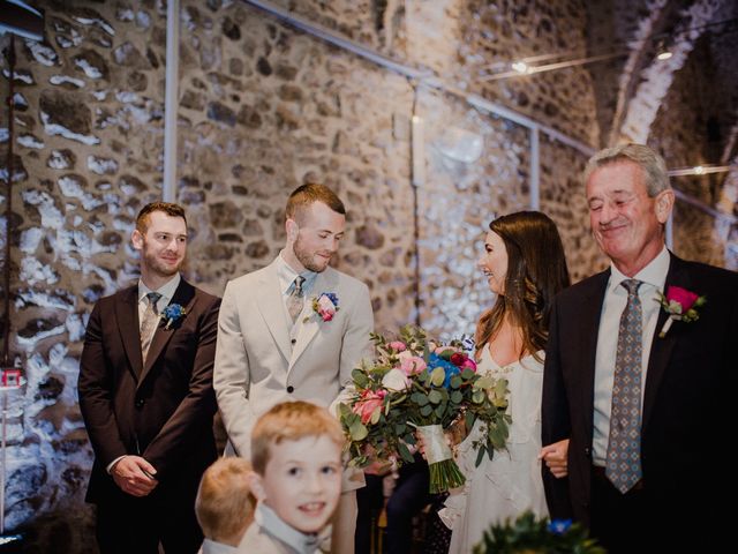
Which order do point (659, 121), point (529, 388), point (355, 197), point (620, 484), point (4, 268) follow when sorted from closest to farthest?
point (620, 484)
point (529, 388)
point (4, 268)
point (355, 197)
point (659, 121)

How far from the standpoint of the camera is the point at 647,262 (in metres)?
2.12

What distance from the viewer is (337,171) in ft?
17.5

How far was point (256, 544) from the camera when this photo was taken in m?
1.69

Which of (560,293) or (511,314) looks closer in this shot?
(560,293)

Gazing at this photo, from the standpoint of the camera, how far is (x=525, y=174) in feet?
25.0

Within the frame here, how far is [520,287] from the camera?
2848 millimetres

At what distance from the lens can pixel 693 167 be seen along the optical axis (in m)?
7.88

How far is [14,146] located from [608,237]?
2971 mm

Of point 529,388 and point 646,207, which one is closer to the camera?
point 646,207

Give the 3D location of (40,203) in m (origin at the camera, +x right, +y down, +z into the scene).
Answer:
(-1.71, -0.38, 3.62)

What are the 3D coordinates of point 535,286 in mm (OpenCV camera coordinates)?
(682, 40, 2834)

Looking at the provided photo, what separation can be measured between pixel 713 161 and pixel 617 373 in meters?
6.81

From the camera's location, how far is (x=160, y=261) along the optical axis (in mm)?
3162

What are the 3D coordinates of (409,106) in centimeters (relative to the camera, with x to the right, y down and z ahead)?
(36, -150, 611)

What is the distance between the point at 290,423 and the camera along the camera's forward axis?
68.9 inches

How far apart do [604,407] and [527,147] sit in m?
5.95

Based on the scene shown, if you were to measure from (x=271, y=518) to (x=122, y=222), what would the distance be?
267 cm

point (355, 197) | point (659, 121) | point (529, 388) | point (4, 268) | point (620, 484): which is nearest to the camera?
point (620, 484)

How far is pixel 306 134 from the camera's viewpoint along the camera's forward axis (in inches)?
200

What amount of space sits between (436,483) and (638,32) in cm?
765

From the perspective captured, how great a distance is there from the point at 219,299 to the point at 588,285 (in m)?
1.77
